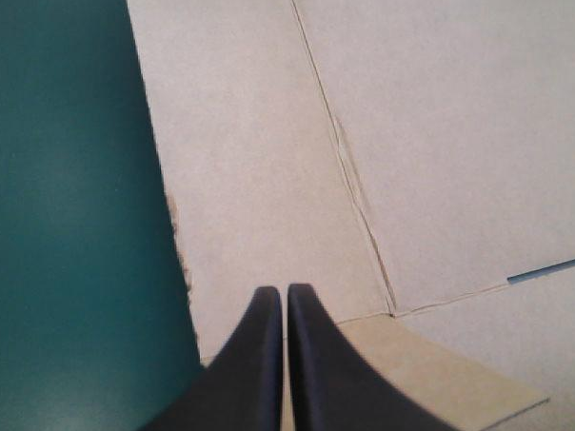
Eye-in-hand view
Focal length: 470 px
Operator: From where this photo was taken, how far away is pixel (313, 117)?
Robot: 27.5 cm
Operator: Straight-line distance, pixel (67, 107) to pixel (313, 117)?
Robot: 15.0 cm
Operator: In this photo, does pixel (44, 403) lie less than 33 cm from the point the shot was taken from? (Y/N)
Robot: Y
